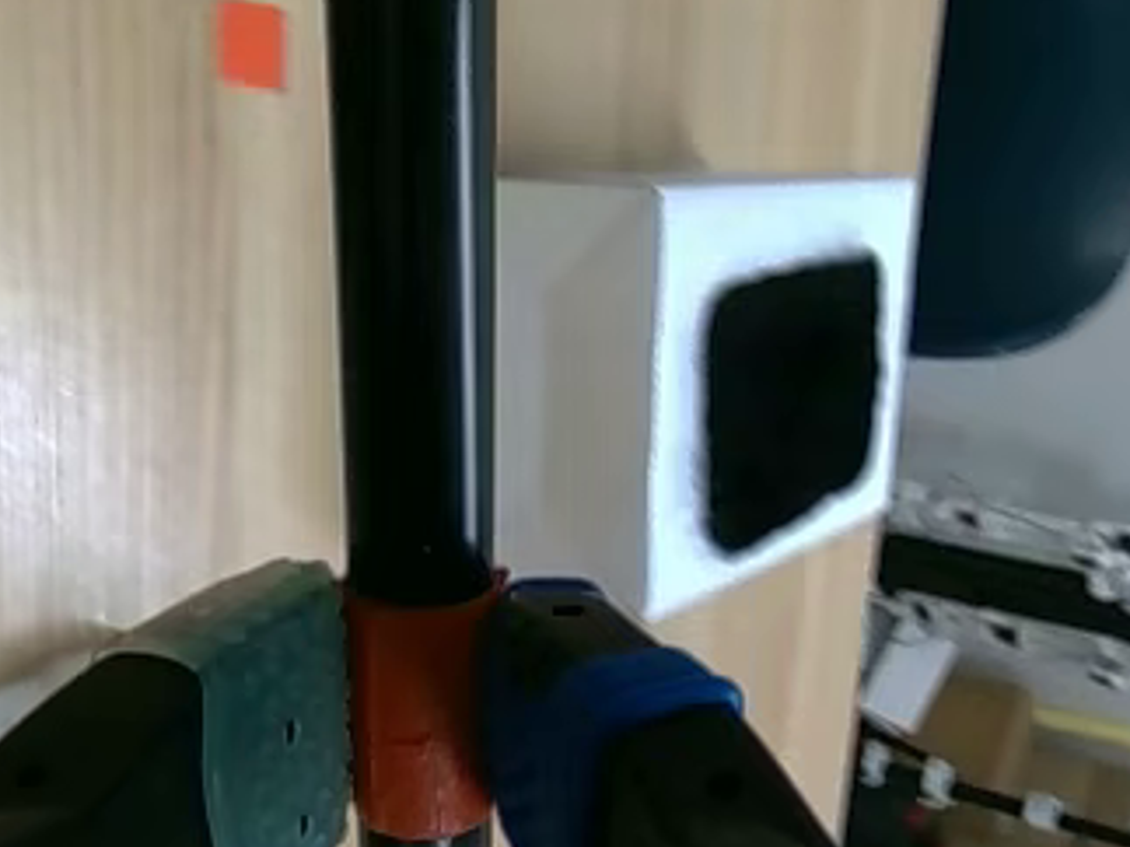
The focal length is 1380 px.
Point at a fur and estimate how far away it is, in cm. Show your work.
Location: (788, 397)
Opposite edges: (794, 267), (794, 523)
Size in pixels = 523 - 267 = 256 px
Real size: about 7.8 cm
Distance = focal length * real size / size in pixels = 1380 * 7.8 / 256 = 42.0 cm
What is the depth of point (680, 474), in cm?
36.1
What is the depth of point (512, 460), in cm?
38.1
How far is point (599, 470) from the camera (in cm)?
36.2
